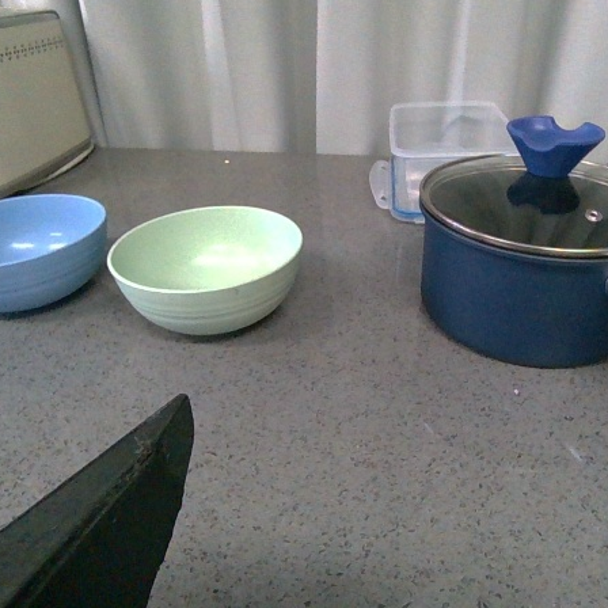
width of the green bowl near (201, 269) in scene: 12.1 centimetres
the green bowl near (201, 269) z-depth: 42.9 centimetres
